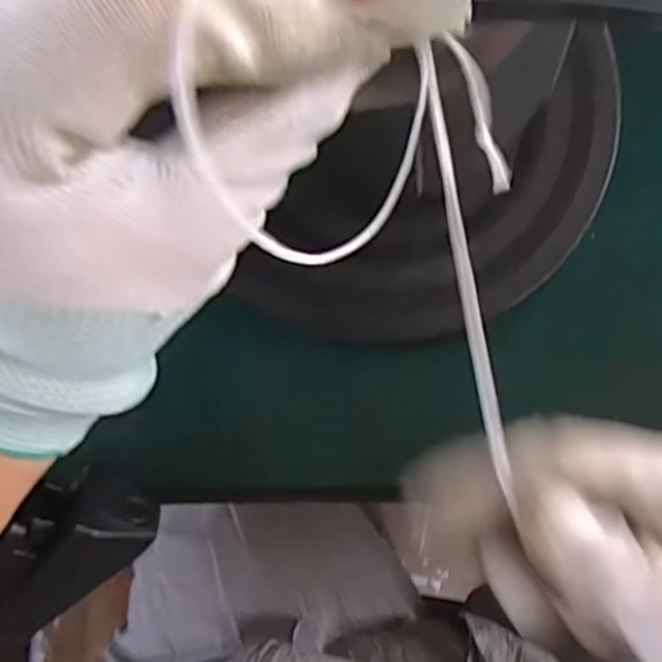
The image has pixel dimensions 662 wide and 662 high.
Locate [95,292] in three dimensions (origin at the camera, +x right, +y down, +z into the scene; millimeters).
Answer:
(-50, -7, 169)

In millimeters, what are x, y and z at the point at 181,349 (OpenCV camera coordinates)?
(-55, 10, 286)

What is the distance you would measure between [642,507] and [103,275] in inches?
5.58

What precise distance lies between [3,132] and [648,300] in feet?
0.768

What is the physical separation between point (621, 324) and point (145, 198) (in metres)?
0.195

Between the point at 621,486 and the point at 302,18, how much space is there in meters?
0.130

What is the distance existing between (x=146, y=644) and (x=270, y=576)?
0.099 meters

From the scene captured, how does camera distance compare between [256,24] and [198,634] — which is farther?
[198,634]

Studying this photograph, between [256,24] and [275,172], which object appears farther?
[275,172]

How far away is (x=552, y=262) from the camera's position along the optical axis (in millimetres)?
272

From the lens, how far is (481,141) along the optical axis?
0.183 meters

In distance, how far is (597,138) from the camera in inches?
10.96

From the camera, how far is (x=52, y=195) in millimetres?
151

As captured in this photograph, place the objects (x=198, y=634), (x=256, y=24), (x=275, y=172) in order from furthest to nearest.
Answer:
(x=198, y=634) → (x=275, y=172) → (x=256, y=24)

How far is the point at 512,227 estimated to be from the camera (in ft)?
0.911

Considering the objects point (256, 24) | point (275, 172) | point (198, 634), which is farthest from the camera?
point (198, 634)

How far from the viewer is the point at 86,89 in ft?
0.441

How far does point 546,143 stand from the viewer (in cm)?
28.2

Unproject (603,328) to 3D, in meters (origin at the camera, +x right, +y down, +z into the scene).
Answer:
(0.117, -0.002, 0.273)

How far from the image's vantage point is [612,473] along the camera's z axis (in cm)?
16.6

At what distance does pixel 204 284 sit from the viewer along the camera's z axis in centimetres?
18.4

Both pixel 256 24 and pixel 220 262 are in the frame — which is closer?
pixel 256 24
